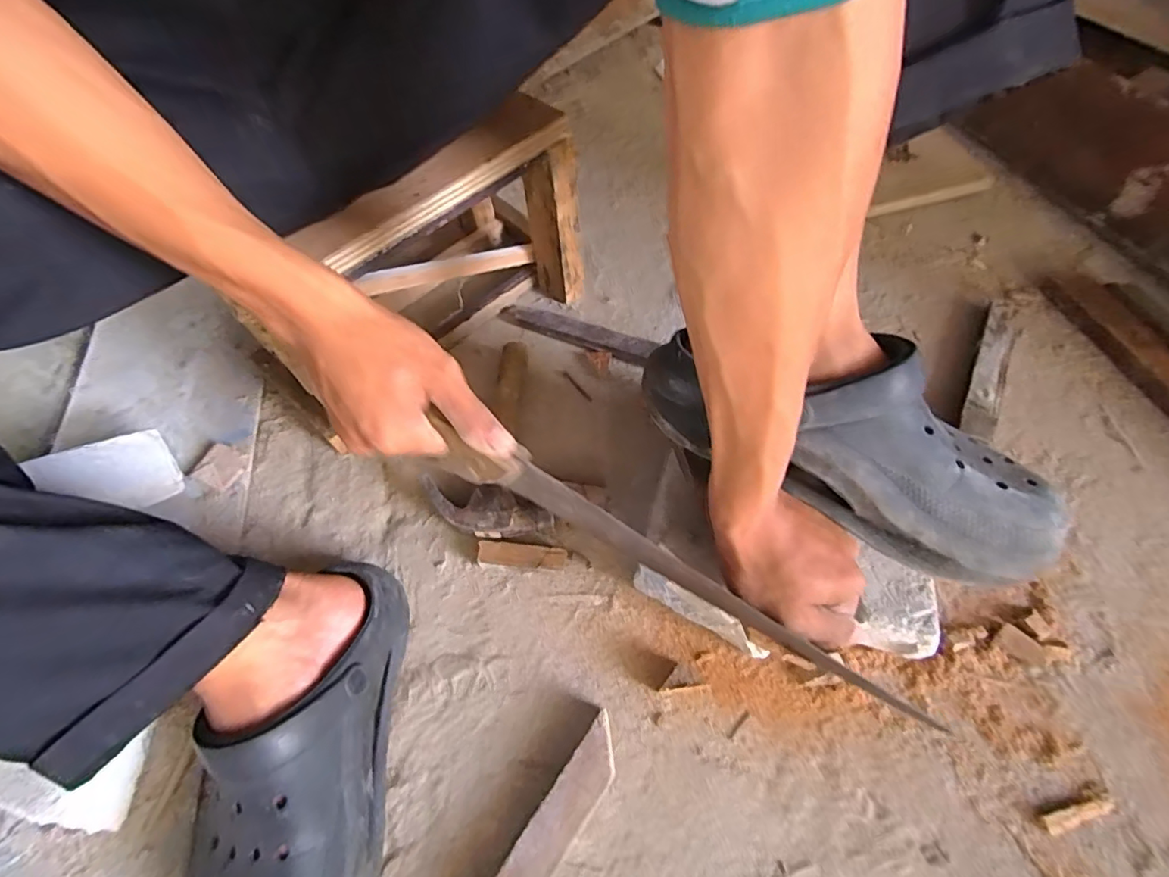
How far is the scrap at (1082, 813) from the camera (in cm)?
37.3
